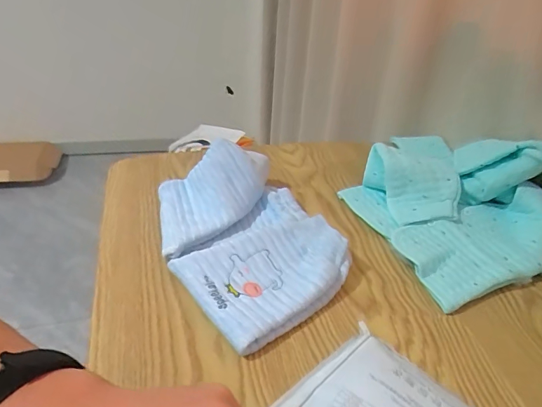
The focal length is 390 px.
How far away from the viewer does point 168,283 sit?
42.6 centimetres

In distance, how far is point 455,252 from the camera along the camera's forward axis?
19.09 inches

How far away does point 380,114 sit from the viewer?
4.345 ft

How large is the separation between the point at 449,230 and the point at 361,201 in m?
0.126

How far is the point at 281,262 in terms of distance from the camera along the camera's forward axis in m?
0.433

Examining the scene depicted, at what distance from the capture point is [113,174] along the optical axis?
598mm

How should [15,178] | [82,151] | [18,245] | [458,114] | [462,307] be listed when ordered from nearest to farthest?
[462,307] → [458,114] → [18,245] → [15,178] → [82,151]

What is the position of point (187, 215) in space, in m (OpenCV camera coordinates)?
(-0.104, 0.015, 0.497)

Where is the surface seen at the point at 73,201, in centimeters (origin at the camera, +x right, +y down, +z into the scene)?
(-88.7, -1.1, 183.0)

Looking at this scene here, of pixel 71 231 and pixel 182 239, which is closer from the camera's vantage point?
pixel 182 239

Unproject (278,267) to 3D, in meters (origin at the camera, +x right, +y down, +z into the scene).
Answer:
(0.008, 0.069, 0.428)

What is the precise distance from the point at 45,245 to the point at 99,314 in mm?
1384

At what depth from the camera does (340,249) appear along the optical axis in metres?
0.429

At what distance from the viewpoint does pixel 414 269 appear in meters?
0.462

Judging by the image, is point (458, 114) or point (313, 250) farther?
point (458, 114)

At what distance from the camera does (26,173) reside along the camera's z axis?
1.927 meters

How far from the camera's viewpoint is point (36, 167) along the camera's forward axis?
1959mm

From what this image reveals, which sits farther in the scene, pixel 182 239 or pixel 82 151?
pixel 82 151

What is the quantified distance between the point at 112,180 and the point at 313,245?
327 mm

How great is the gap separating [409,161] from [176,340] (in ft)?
1.303

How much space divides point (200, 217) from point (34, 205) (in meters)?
1.578

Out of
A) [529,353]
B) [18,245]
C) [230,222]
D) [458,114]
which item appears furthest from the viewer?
[18,245]

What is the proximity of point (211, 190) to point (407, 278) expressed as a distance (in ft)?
0.871
